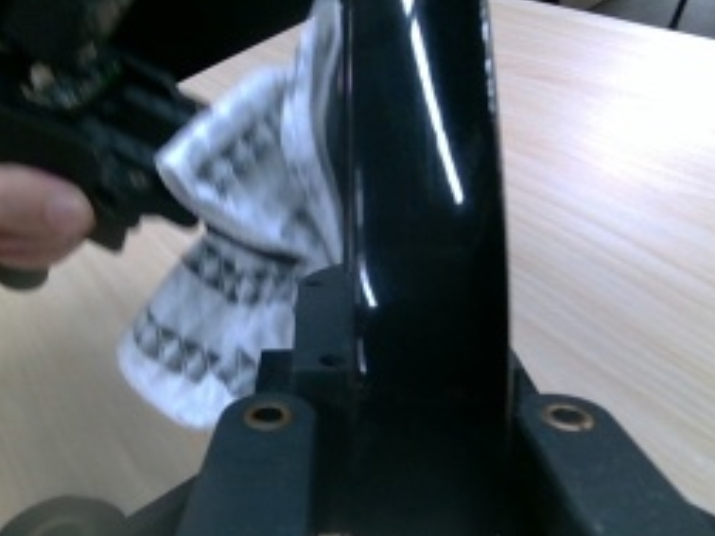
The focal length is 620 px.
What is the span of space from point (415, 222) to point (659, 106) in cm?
41.7

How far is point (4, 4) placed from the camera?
188 mm

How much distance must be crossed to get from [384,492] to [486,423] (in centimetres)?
1.4

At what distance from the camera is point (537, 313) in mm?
307

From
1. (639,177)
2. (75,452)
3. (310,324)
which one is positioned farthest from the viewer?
(639,177)

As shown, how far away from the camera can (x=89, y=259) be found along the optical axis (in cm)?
39.4

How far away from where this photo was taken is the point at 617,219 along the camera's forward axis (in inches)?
13.68

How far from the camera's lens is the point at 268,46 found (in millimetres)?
597

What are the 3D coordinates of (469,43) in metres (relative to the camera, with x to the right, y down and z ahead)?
(0.012, -0.024, 0.068)

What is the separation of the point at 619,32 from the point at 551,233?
0.251m

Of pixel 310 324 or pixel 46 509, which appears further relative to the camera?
pixel 310 324

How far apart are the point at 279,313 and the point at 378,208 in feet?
0.551

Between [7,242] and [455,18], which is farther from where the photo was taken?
[7,242]

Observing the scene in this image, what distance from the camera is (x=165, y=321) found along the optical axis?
0.230 m

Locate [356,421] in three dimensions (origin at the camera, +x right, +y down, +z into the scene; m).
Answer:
(0.000, 0.017, 0.069)

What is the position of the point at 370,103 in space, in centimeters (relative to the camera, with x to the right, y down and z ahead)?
(0.1, -1.8, 6.8)

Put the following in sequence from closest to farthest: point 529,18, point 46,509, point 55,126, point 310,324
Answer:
point 46,509 → point 310,324 → point 55,126 → point 529,18

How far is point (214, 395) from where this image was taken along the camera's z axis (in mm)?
220

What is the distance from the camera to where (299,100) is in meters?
0.208

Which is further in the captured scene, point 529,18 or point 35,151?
point 529,18

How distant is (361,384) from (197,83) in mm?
546

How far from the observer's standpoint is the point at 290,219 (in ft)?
0.725

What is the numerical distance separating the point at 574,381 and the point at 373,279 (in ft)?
0.767
